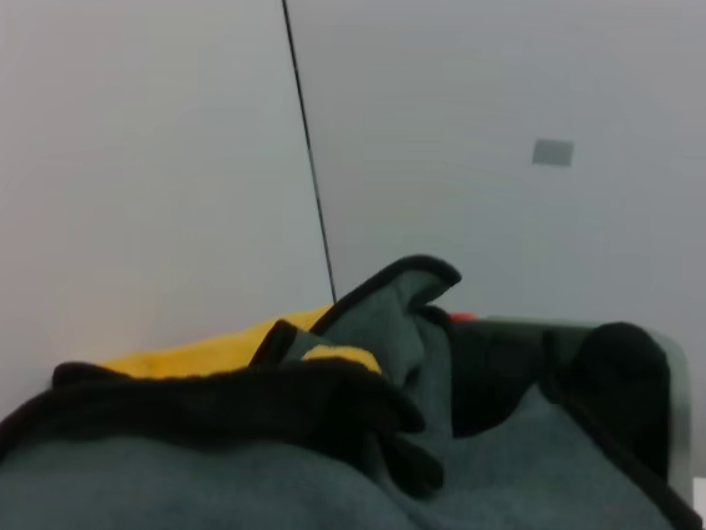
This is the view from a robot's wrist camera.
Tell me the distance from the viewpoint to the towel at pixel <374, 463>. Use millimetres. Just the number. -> 276
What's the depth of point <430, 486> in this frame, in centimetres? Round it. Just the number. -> 30
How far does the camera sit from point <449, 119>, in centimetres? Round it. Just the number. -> 60
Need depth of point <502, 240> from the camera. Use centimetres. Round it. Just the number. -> 63
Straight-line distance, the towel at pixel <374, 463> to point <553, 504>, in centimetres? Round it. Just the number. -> 7
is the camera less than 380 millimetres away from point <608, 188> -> Nope.
